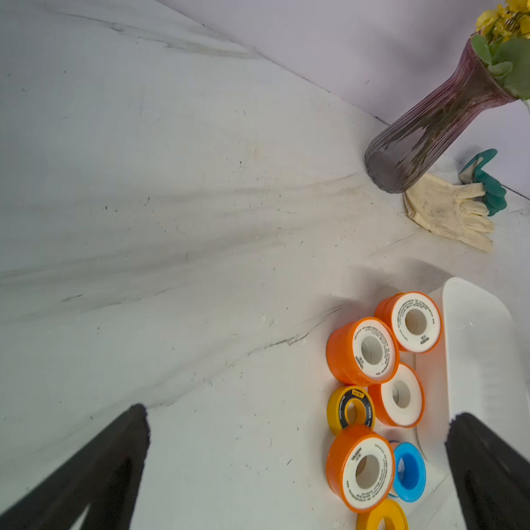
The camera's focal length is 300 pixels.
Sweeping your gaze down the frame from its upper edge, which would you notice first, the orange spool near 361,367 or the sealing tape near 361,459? the orange spool
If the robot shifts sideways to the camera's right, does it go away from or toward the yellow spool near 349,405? toward
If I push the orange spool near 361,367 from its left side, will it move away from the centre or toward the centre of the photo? away from the centre
